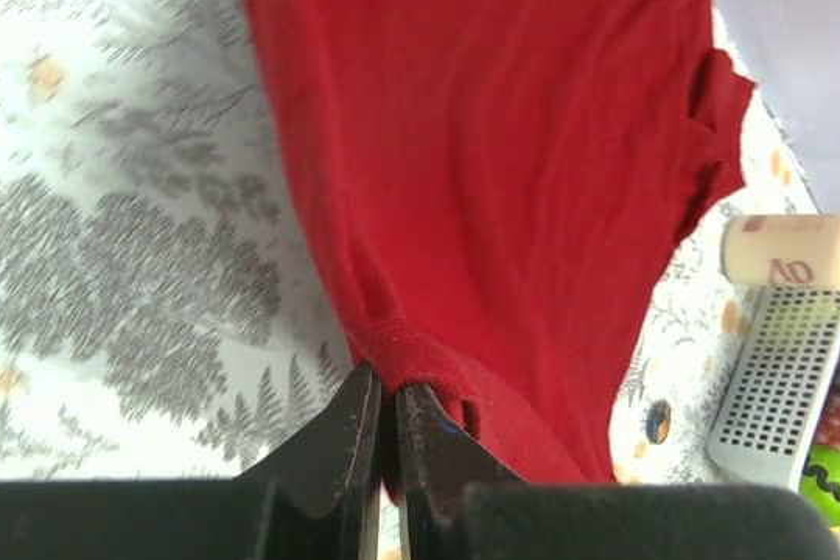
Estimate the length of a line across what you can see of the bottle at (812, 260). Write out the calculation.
Real size ≈ 7.1 cm
Edge pixels: (812, 215), (812, 287)
Size in pixels = 287 - 215 = 72 px
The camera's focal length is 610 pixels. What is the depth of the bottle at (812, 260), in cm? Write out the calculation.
Distance from the camera = focal length · real size / size in pixels = 610 · 7.1 / 72 = 60.2 cm
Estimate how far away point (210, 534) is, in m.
0.034
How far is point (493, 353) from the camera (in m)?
0.408
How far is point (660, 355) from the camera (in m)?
0.596
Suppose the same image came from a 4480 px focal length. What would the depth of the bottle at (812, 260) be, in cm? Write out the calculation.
Distance from the camera = focal length · real size / size in pixels = 4480 · 7.1 / 72 = 441.8 cm
